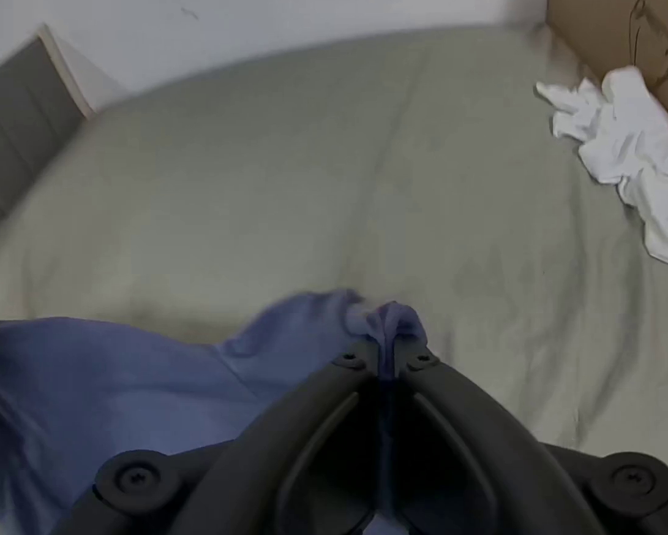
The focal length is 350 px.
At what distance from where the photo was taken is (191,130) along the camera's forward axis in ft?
1.995

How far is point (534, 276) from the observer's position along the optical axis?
0.902 ft

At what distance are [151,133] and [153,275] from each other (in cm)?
43.2

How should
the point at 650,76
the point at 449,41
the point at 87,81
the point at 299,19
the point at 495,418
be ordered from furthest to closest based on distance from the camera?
1. the point at 87,81
2. the point at 299,19
3. the point at 449,41
4. the point at 650,76
5. the point at 495,418

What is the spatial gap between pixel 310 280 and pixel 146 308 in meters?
0.204

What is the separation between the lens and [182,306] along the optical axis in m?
0.366

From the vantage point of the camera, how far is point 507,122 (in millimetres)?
397

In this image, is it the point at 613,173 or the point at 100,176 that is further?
the point at 100,176

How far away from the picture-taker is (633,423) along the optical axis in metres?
0.181

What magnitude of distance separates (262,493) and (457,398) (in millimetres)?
48

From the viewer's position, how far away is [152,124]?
27.66 inches

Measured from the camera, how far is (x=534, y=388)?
22.7cm

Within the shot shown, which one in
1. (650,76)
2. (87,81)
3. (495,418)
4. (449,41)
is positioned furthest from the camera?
(87,81)

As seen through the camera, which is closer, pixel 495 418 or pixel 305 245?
pixel 495 418

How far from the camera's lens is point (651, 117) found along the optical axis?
267 mm

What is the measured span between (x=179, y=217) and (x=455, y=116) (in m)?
0.412

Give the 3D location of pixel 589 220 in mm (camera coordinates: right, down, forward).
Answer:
(254, -36, 283)

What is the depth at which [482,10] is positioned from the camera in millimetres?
614

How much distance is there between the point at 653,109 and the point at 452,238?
31.7 cm

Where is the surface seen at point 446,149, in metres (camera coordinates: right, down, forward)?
(0.137, -0.143, 0.395)

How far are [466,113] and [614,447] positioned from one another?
0.437 meters

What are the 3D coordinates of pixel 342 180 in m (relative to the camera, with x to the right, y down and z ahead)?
(0.009, -0.104, 0.411)

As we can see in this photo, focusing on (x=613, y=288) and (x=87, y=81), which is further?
(x=87, y=81)
